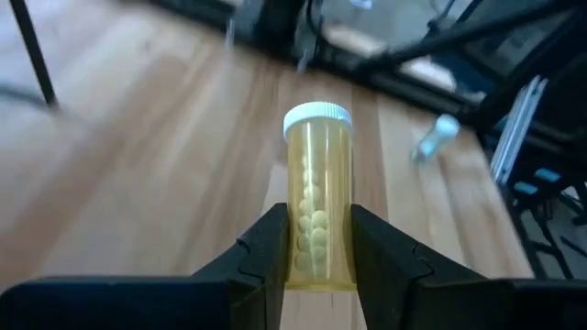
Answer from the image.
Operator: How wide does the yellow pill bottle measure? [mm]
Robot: 22
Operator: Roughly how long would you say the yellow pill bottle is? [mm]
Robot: 67
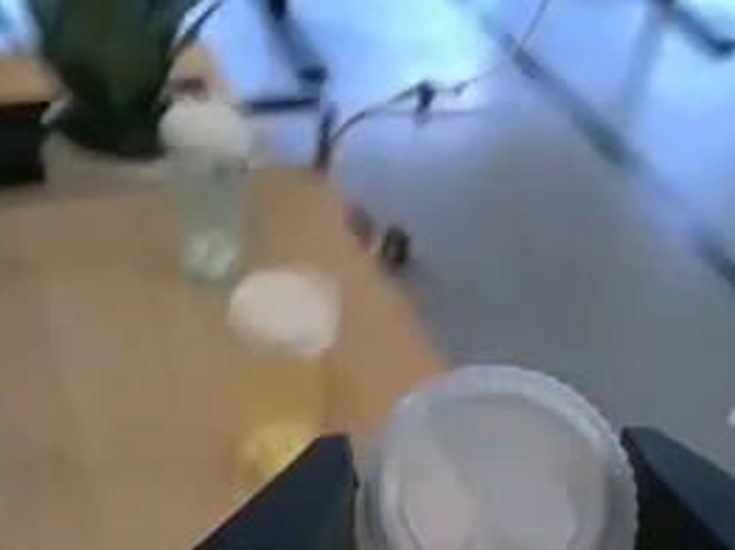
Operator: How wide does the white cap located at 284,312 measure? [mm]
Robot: 27
